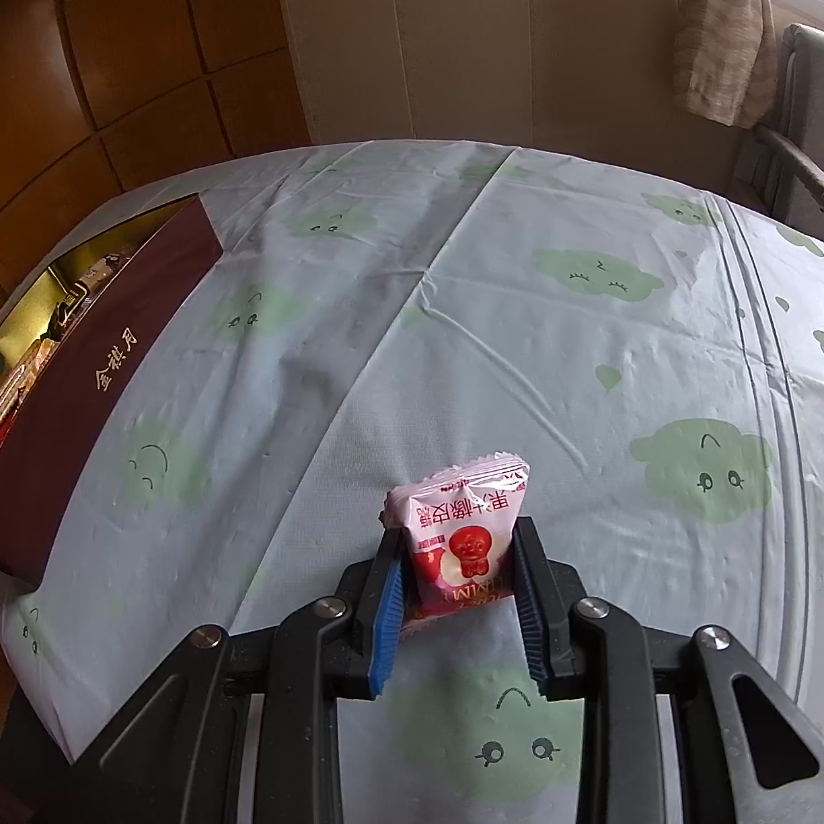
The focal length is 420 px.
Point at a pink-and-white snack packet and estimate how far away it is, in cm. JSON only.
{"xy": [459, 515], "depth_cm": 10.5}
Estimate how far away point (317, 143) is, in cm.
120.9
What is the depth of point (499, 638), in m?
0.110
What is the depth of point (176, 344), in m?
0.198
